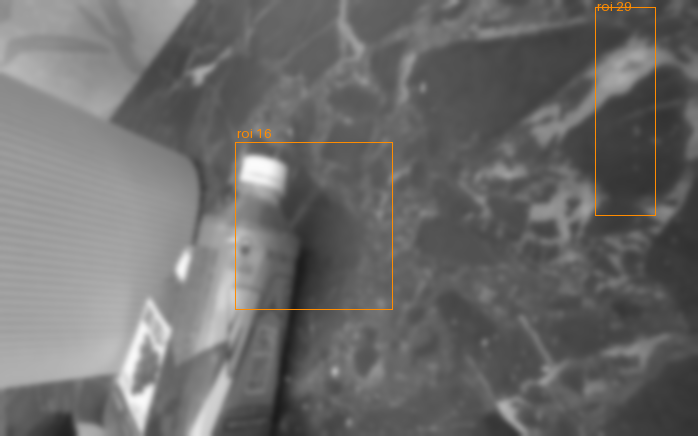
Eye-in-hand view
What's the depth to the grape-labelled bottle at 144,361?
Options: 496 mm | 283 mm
283 mm
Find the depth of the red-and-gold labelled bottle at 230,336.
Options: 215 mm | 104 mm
215 mm
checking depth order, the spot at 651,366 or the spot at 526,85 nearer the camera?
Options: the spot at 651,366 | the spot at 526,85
the spot at 651,366
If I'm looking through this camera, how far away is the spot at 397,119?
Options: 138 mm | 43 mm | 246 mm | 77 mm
246 mm
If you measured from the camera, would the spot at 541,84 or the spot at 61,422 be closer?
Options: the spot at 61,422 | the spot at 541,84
the spot at 61,422
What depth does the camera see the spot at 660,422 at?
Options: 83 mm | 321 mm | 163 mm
163 mm
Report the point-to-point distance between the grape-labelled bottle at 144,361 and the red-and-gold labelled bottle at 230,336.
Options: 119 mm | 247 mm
119 mm
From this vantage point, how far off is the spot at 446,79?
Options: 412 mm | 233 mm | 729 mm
233 mm
